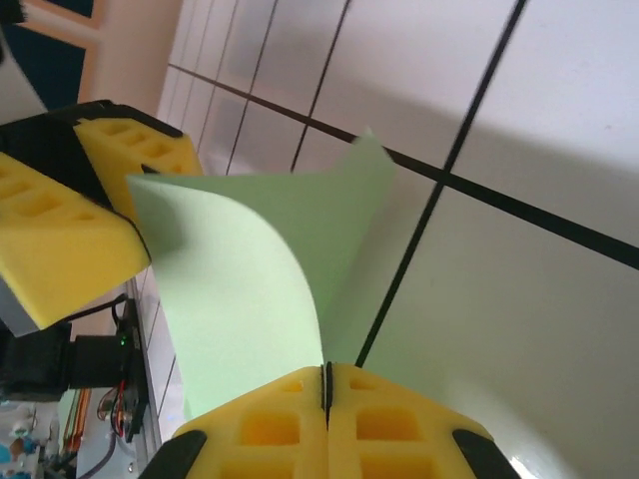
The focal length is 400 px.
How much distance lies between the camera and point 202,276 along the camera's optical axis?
121mm

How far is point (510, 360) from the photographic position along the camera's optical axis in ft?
0.318

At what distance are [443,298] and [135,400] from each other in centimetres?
40.4

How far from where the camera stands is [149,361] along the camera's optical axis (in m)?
0.429

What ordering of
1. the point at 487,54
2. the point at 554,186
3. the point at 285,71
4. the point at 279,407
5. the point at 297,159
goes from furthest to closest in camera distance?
the point at 285,71, the point at 297,159, the point at 487,54, the point at 554,186, the point at 279,407

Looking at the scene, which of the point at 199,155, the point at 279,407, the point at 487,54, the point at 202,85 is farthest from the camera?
the point at 202,85

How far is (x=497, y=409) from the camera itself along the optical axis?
0.098 meters

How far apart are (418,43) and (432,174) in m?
0.051

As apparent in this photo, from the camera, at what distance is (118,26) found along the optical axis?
23.13 inches

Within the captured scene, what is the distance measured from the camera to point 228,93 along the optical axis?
323 mm

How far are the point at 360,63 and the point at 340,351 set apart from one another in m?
0.121

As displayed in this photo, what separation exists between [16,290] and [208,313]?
5.2 cm

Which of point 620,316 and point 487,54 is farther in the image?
point 487,54

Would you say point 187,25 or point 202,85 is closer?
point 202,85

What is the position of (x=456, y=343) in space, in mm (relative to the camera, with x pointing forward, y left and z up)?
(111, -39, -28)

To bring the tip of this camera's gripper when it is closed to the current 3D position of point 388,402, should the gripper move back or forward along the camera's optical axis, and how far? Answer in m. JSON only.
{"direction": "back", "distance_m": 0.021}

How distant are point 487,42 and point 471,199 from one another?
1.85 inches

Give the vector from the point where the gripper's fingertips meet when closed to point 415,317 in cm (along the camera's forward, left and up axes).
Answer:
(3.1, -2.8, 1.1)

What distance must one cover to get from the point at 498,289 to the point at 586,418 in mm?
33

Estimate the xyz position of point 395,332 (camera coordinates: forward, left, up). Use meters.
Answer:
(0.131, -0.025, -0.030)

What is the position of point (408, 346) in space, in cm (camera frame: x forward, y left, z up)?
(12.5, -2.9, -3.3)

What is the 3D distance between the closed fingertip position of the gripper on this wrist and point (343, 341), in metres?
0.060

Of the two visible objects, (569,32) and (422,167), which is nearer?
(569,32)

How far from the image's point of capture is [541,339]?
0.091 metres

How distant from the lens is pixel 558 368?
0.088 m

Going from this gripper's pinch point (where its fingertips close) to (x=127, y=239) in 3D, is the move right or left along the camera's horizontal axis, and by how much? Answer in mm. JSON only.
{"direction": "left", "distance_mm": 55}

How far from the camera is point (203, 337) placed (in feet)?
0.443
